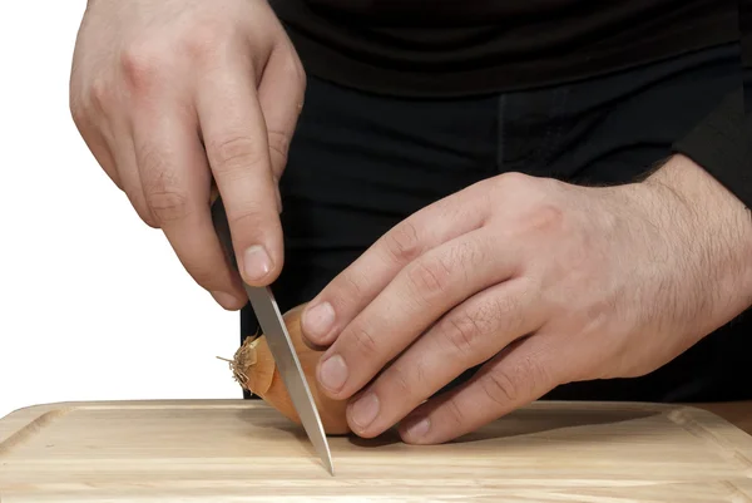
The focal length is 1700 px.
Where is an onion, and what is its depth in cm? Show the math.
Location: (272, 383)
Endpoints: (246, 339), (349, 432)
Span in the image = sqrt((349 - 246)^2 + (432 - 339)^2) = 139 px
Actual span: about 6.2 cm
Distance = focal length * actual span / span in the image = 1700 * 6.2 / 139 = 75.8 cm
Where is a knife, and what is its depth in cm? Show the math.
Location: (280, 345)
Endpoints: (214, 202), (332, 473)
Span in the image = sqrt((332 - 214)^2 + (473 - 202)^2) = 296 px
Actual span: about 12.8 cm
Distance = focal length * actual span / span in the image = 1700 * 12.8 / 296 = 73.5 cm
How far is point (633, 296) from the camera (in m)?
0.72
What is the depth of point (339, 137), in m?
0.91
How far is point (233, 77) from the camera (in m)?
0.72
